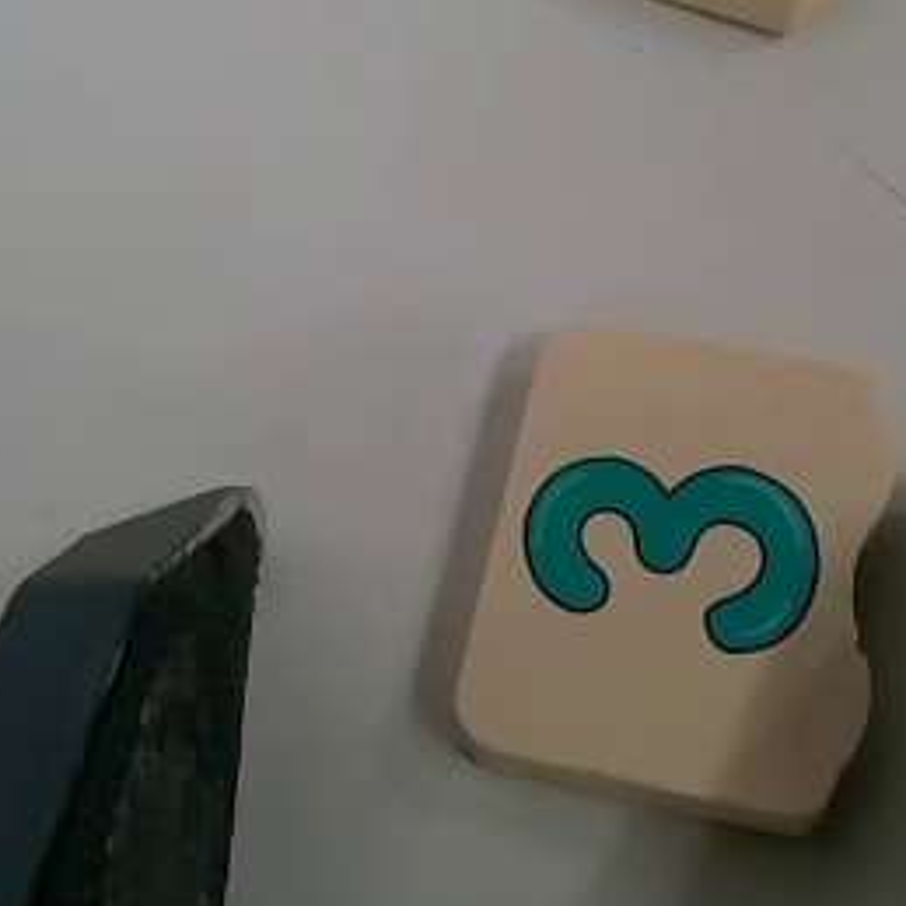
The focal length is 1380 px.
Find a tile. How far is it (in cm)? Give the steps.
Pixel: (666, 652)
Endpoints: (495, 536), (851, 607)
Apparent size = √((851 - 495)² + (607 - 536)²) = 363 px
Physical size ≈ 2.6 cm
Depth = focal length · physical size / apparent size = 1380 · 2.6 / 363 = 9.9 cm
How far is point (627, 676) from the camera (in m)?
0.095
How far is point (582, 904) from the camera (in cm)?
8.8
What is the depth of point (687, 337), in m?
0.109
